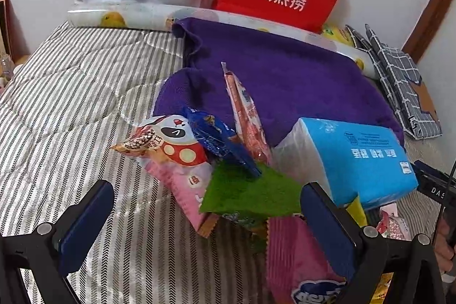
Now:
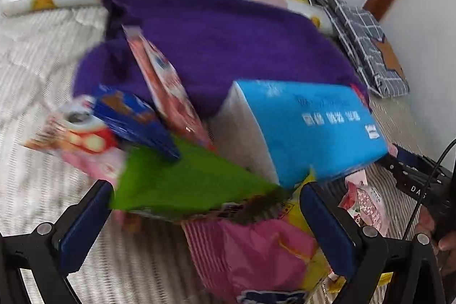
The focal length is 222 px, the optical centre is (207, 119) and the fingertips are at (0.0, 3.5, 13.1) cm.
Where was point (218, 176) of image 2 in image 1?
[289, 191]
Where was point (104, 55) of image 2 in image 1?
[185, 80]
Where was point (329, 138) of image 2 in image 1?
[371, 169]
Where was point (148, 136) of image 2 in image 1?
[240, 155]
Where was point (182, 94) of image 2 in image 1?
[259, 124]
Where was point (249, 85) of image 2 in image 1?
[312, 122]
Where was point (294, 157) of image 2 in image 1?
[344, 183]
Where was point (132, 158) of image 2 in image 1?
[216, 172]
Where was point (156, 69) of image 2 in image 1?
[242, 100]
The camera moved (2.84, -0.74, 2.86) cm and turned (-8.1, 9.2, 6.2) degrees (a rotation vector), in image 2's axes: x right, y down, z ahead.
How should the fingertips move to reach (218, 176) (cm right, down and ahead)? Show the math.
In image 1: (289, 191)
Lens distortion: too large to triangulate
Estimated depth ≈ 11.3 cm
Right of the camera = (x - centre x) · depth / focal length = (218 - 207) · 11.3 / 222 = 0.6 cm
Down from the camera = (y - centre y) · depth / focal length = (176 - 119) · 11.3 / 222 = 2.9 cm
From the fingertips = (right, down, depth) - fingertips = (0.6, 2.9, 11.3) - (0.0, 3.5, 13.1) = (0.6, -0.6, -1.8) cm
Between the fingers? yes
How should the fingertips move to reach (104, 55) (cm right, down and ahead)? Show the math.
In image 1: (185, 80)
Lens distortion: too large to triangulate
Estimated depth ≈ 16.6 cm
Right of the camera ≈ -8.6 cm
Down from the camera ≈ -5.3 cm
From the fingertips = (right, down, depth) - fingertips = (-8.6, -5.3, 16.6) - (0.0, 3.5, 13.1) = (-8.6, -8.8, 3.5) cm
Between the fingers? no
